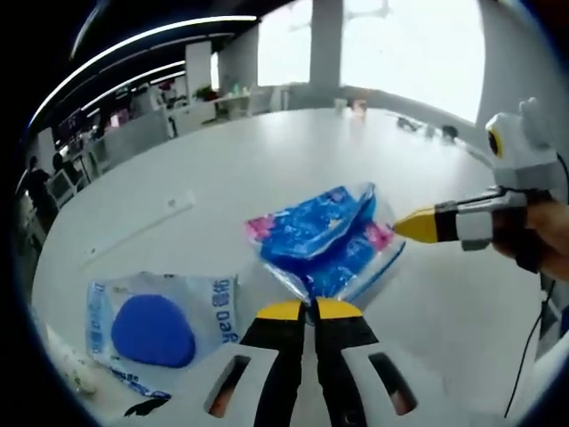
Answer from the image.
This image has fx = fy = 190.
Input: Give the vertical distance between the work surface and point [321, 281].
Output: 44 millimeters
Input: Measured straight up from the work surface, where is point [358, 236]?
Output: 45 millimeters
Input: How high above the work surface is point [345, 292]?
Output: 35 millimeters
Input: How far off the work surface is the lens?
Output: 163 millimeters
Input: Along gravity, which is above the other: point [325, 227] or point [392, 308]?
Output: Point [325, 227]
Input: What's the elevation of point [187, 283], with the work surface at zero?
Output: 17 millimeters
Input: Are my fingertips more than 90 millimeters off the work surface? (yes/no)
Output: No
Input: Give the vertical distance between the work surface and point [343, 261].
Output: 43 millimeters
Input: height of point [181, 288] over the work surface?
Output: 16 millimeters
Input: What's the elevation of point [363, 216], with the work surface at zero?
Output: 52 millimeters
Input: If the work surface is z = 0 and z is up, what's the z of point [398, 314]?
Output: 0 millimeters
